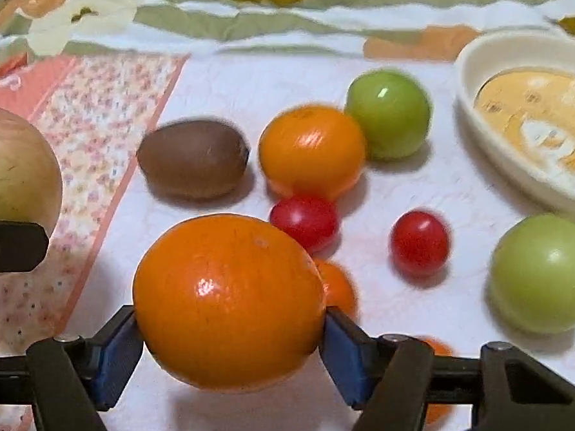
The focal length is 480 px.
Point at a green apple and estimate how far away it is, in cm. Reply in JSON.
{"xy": [389, 114], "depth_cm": 25.2}
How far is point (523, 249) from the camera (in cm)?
17.7
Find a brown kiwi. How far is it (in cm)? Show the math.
Position in the image: (191, 158)
Endpoints: (139, 166), (248, 157)
Apparent span = sqrt((248 - 139)^2 + (166 - 157)^2) = 109 px
Physical span ≈ 6.3 cm
Distance = focal length * physical span / apparent span = 480 * 6.3 / 109 = 27.7 cm
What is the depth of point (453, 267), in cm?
22.2
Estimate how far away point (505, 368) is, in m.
0.08
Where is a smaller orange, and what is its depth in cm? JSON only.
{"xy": [312, 158], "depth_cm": 23.9}
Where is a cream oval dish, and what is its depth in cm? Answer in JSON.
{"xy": [477, 88], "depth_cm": 30.0}
